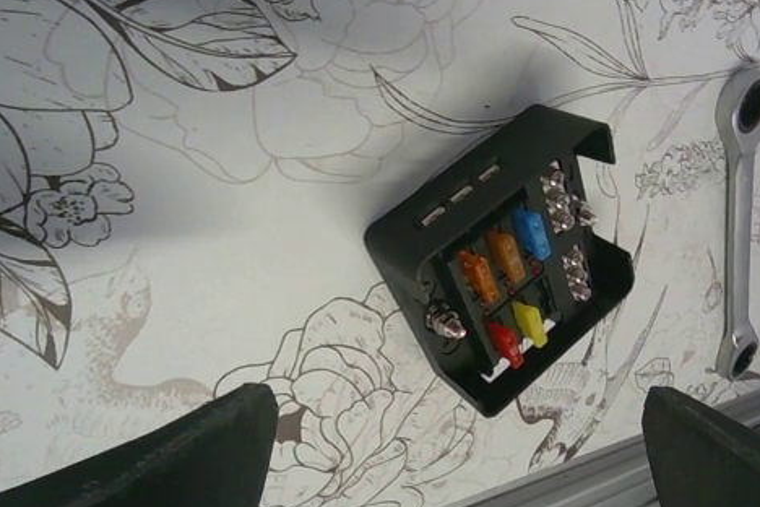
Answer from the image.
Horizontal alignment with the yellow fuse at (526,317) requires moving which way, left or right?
right
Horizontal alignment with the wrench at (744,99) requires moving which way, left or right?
right
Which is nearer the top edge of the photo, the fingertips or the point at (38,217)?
the point at (38,217)
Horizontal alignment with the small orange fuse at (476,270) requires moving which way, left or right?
right
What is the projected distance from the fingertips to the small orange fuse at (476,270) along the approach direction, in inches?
approx. 2.6 in
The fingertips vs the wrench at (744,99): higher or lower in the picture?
lower
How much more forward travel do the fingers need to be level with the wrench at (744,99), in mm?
approx. 196 mm
